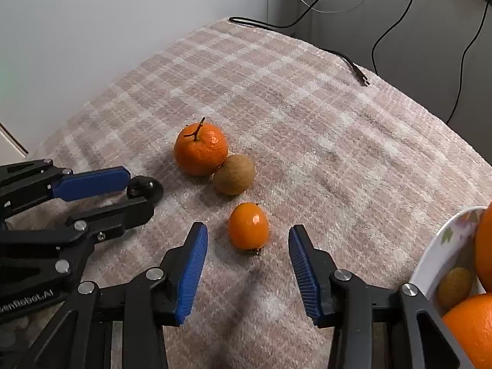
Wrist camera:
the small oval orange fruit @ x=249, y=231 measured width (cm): 2.3
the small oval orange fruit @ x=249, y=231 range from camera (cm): 13.1
